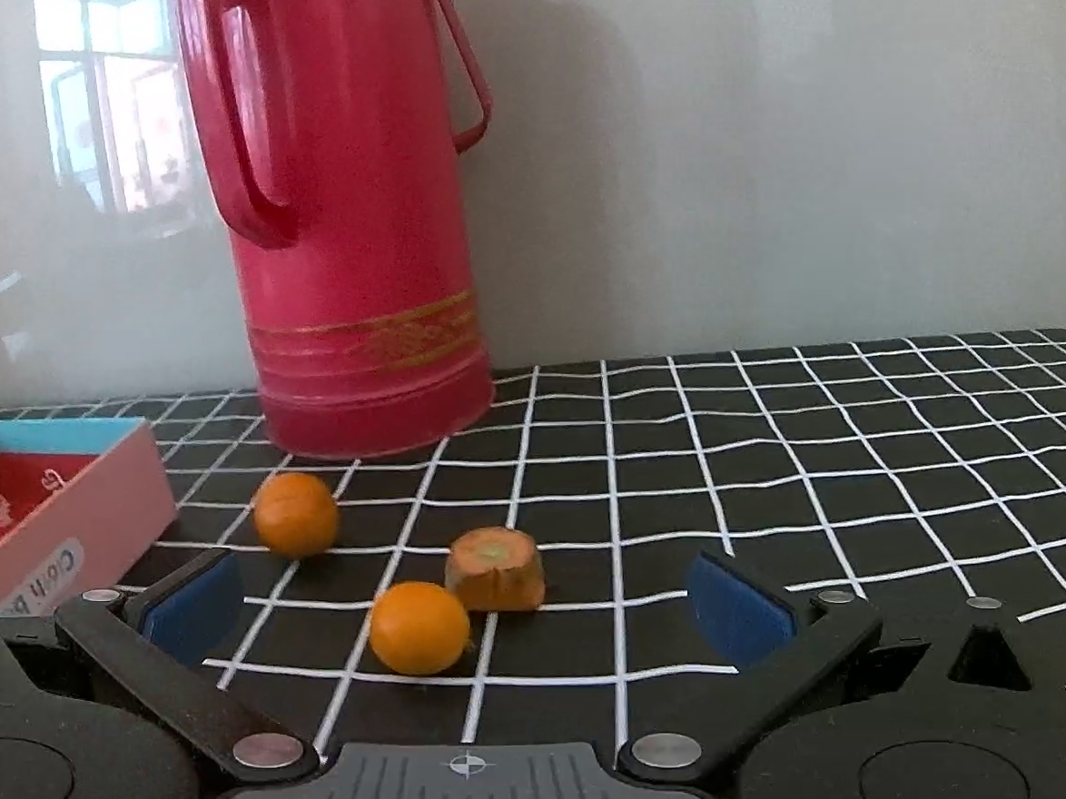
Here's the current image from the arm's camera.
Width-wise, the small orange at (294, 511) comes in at 3.6 cm.
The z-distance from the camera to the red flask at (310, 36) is 30.1 cm.
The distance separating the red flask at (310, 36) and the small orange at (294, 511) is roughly 22.9 cm.
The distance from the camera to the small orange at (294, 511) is 27.5 cm.
